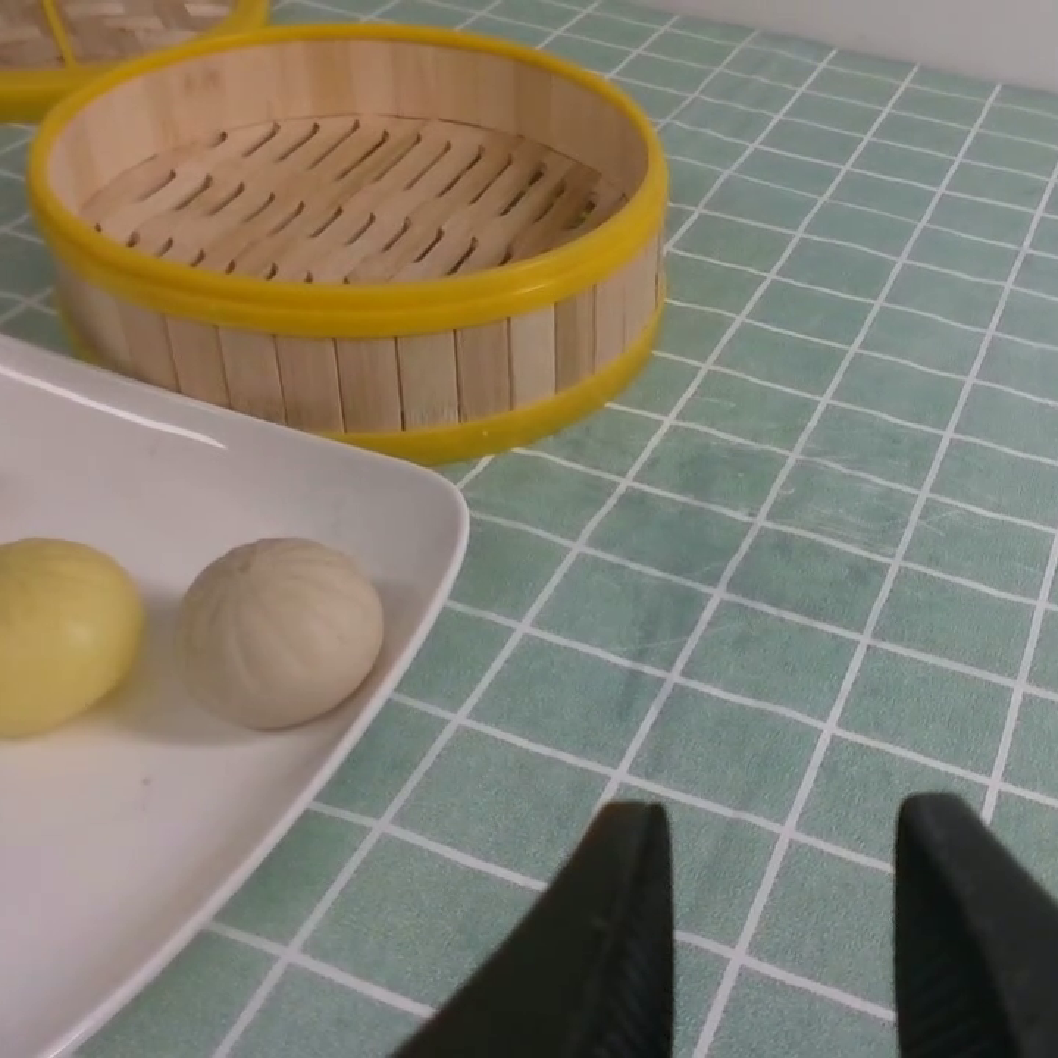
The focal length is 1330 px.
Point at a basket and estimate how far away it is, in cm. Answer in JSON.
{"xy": [350, 203], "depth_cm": 52.9}
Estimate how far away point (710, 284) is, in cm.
55.8
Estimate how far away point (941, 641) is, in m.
0.406
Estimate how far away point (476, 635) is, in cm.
39.1
